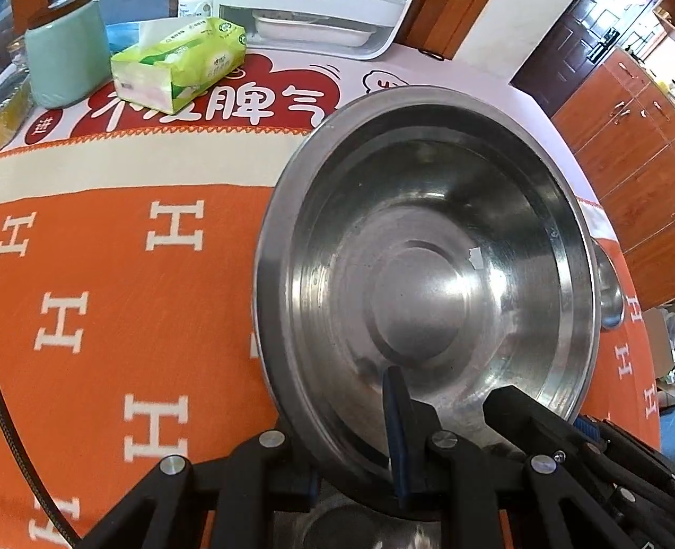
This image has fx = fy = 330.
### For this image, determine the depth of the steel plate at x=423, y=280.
14.4 cm from the camera.

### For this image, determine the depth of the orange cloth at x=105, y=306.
About 19.0 cm from the camera.

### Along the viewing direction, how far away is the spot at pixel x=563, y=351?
Around 12.1 cm.

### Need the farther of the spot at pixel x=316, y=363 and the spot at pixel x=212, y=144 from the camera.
The spot at pixel x=212, y=144 is further away.

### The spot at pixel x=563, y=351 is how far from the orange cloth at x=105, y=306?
Around 27.9 cm.

